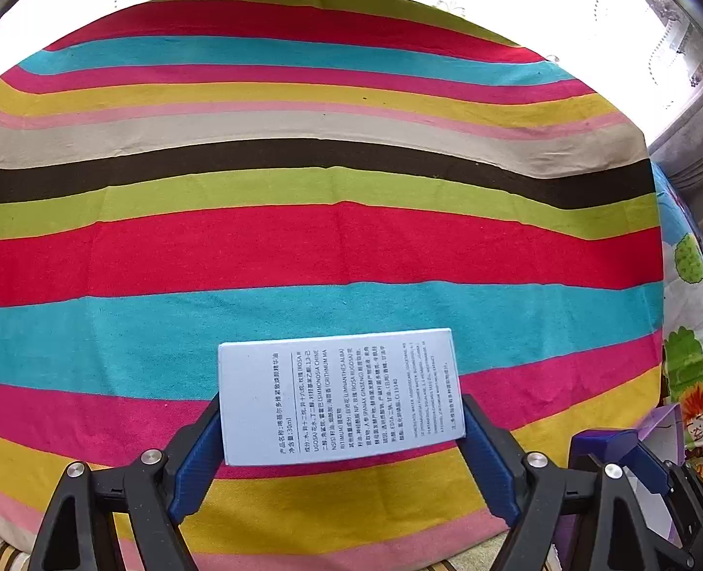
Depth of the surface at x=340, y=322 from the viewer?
~17.4 cm

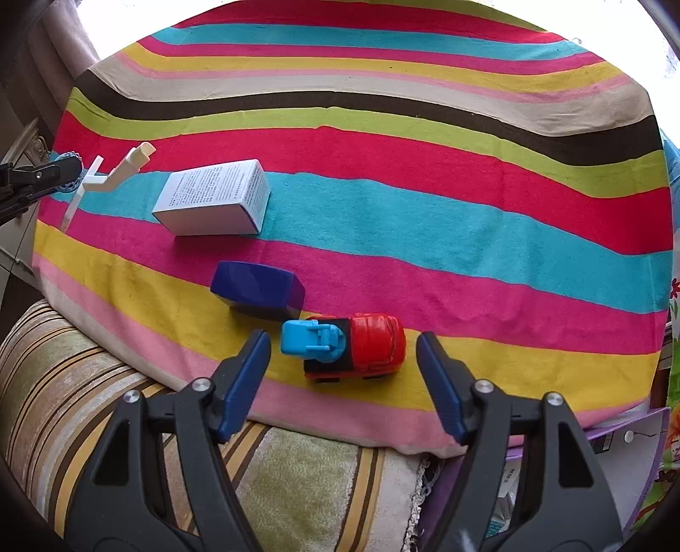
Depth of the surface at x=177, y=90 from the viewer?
~30.2 cm

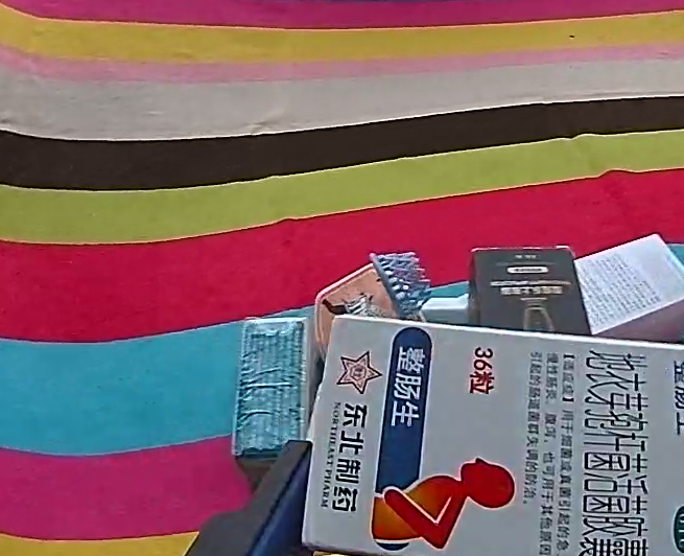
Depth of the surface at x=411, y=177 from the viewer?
~38.6 cm

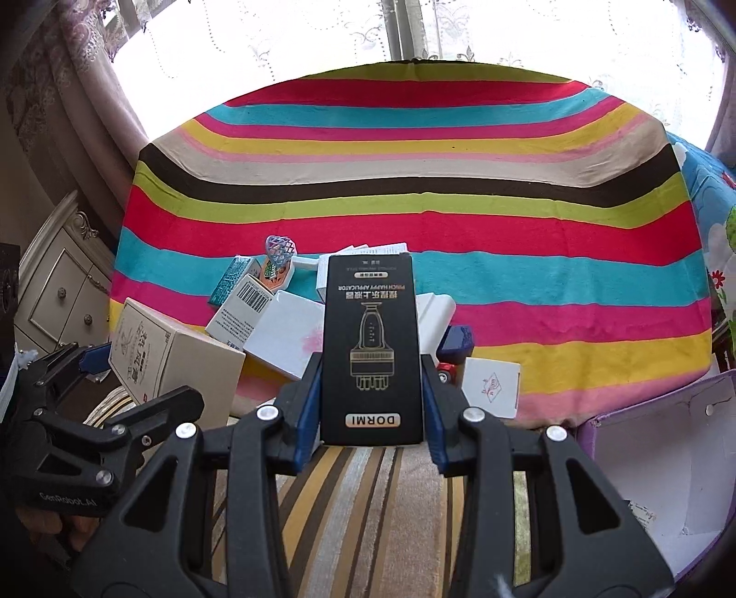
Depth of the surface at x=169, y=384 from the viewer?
~10.3 cm

